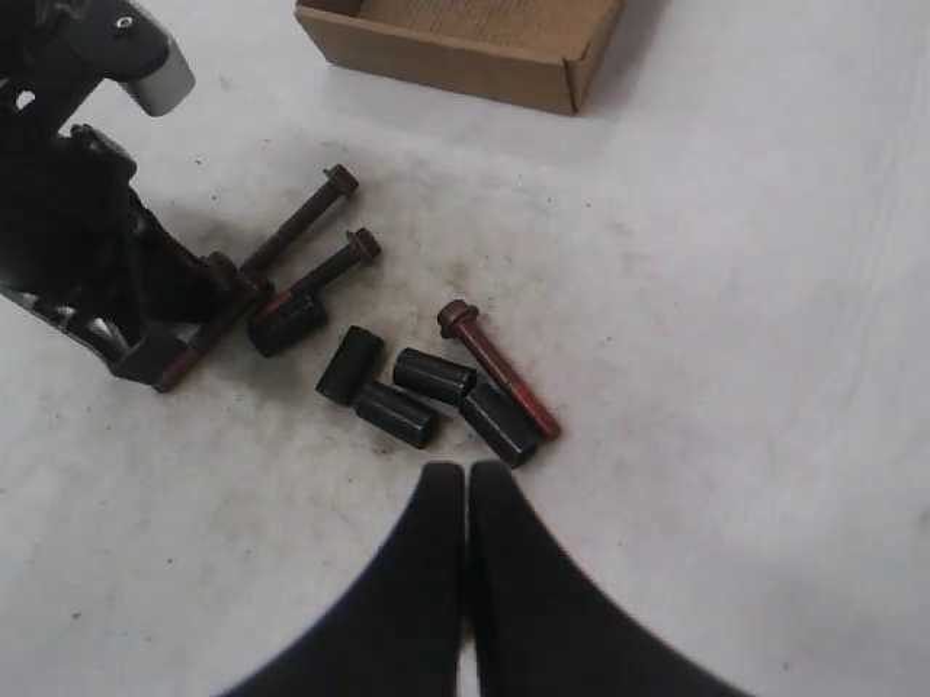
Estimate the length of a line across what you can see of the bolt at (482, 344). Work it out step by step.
Physical size ≈ 6.1 cm
Edges: (444, 307), (544, 405)
Size in the image = √((544 − 444)² + (405 − 307)²) = 140 px
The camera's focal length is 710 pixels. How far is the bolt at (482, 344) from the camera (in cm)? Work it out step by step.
Depth = focal length × physical size / size in the image = 710 × 6.1 / 140 = 30.9 cm
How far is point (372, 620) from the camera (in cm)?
7.3
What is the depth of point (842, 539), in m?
0.262
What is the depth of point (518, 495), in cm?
10.4
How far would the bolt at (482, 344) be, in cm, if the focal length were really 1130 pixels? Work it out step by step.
Depth = focal length × physical size / size in the image = 1130 × 6.1 / 140 = 49.2 cm
